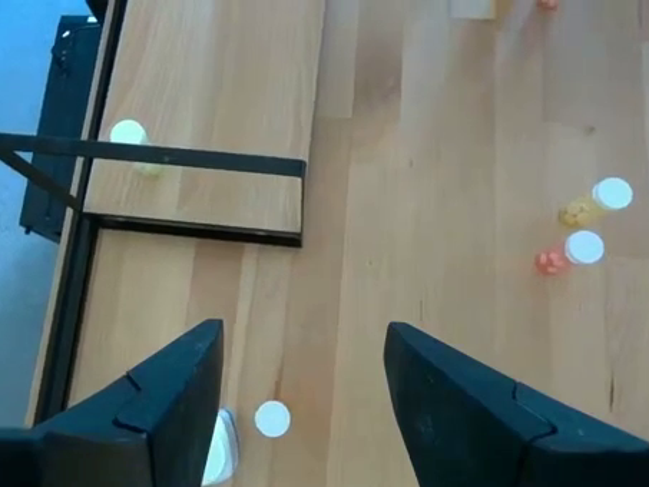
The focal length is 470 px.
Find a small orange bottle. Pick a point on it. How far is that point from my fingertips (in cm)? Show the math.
Where the fingertips would meet: pixel (307, 342), depth ~ 11.0 cm
Small orange bottle: pixel (580, 251), depth ~ 37.3 cm
Ahead = object depth - fingertip depth = 37.3 - 11.0 = 26.3 cm
Right of the fingertips ~ 24.7 cm
Down from the fingertips ~ -2.7 cm
Distance = sqrt(ahead**2 + right**2 + down**2) = sqrt(26.3**2 + 24.7**2 + (-2.7)**2) = 36.2 cm
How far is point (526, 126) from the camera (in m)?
0.463
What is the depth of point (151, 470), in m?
0.057
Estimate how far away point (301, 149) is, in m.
0.420
